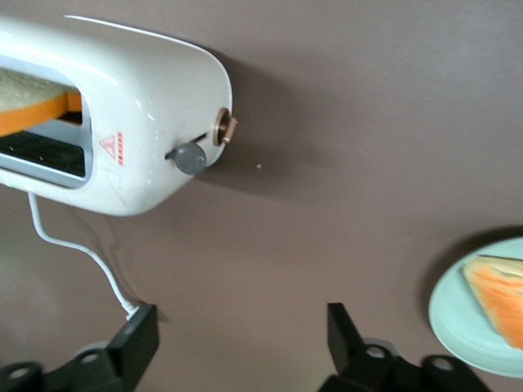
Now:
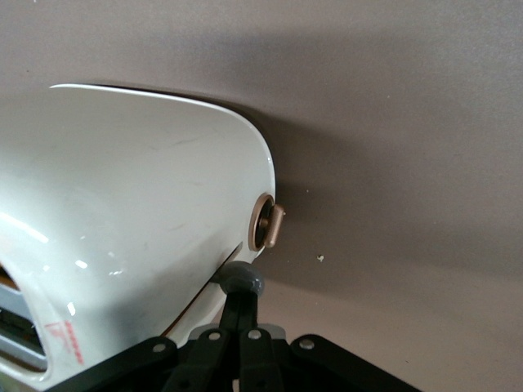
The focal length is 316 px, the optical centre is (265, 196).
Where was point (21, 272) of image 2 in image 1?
[94, 103]
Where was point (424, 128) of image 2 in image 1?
[326, 75]
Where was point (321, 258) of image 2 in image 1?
[259, 166]
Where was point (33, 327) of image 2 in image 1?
[80, 155]
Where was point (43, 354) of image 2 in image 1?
[84, 175]
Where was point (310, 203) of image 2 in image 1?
[254, 124]
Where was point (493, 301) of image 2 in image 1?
[363, 193]
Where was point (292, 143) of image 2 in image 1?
[244, 79]
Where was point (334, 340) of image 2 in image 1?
[264, 231]
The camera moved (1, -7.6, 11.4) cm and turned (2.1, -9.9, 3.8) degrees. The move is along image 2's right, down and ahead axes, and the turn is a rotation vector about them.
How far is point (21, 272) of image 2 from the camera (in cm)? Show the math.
Match in image 1: (94, 103)
Lens distortion: small
With the camera's turn undone = (94, 103) rotated by (-2.1, 9.9, -3.8) degrees = (156, 131)
Disparity in y = 131 - 272 = -141 px
Pixels from centre = 131 - 196 = -65 px
Depth = (focal length * move down - pixels from centre * move ahead) / disparity = (316 * (-7.6) - (-65) * 11.4) / (-141) = (-2401.6 - (-741)) / (-141) = -1660.6 / (-141) = 11.8 cm
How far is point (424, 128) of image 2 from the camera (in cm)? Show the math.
Match in image 1: (326, 75)
Lens distortion: small
With the camera's turn undone = (326, 75) rotated by (-2.1, 9.9, -3.8) degrees = (376, 77)
Disparity in y = 77 - 128 = -51 px
Pixels from centre = 77 - 196 = -119 px
Depth = (focal length * move down - pixels from centre * move ahead) / disparity = (316 * (-7.6) - (-119) * 11.4) / (-51) = (-2401.6 - (-1356.6)) / (-51) = -1045 / (-51) = 20.5 cm
